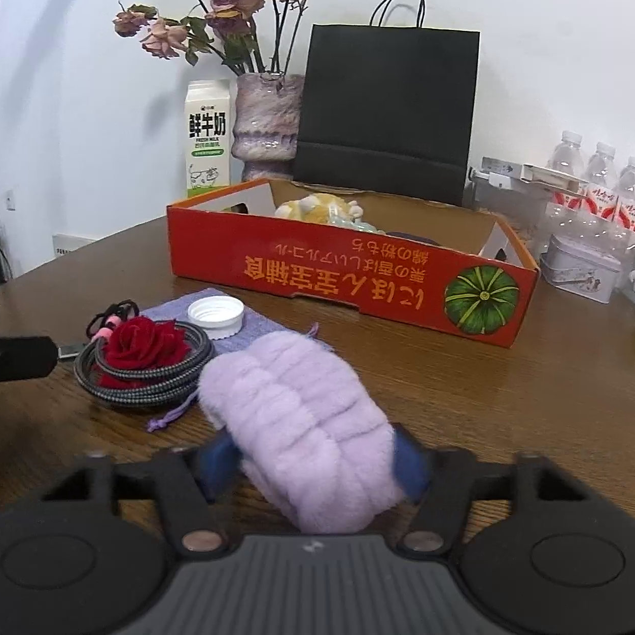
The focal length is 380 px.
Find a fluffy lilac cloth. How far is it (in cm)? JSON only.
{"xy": [298, 417], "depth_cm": 12.6}
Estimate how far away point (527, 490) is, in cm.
6.8
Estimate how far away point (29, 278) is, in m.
0.356
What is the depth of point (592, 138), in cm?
41.5
